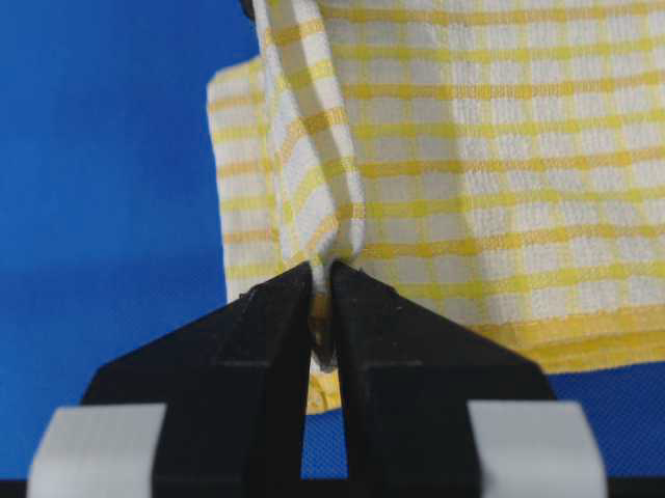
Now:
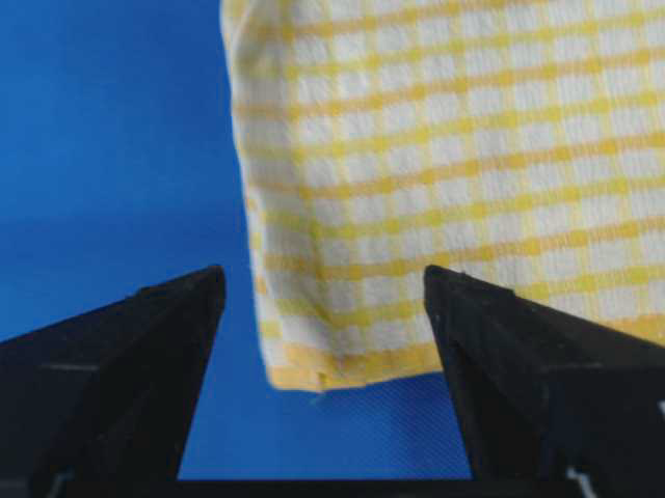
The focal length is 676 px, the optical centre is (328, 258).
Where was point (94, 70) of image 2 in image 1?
[74, 125]
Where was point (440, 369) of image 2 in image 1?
hidden
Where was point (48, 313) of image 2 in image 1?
[31, 350]
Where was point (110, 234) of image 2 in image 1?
[89, 274]
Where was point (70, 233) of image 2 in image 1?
[52, 275]
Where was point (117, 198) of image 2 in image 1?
[96, 241]
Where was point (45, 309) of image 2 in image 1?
[29, 346]
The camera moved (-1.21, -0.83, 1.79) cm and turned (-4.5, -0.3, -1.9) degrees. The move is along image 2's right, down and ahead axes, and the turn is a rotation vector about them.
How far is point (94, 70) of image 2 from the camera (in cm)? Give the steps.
Same point in image 1: (74, 125)
Lens distortion: small
Without the rotation = (74, 125) rotated by (4.5, 0.3, 1.9) degrees = (79, 61)
Shift in x = 79 - 94 = -15 px
Pixels from centre = 79 - 328 = -249 px
Depth = (focal length * move right - pixels from centre * move ahead) / shift = (676 * (-1.21) - (-249) * 1.79) / (-15) = (-817.96 - (-445.71)) / (-15) = -372.25 / (-15) = 24.8 cm
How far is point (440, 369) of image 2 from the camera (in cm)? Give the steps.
Same point in image 1: hidden, so can't triangulate
Depth: about 19.9 cm
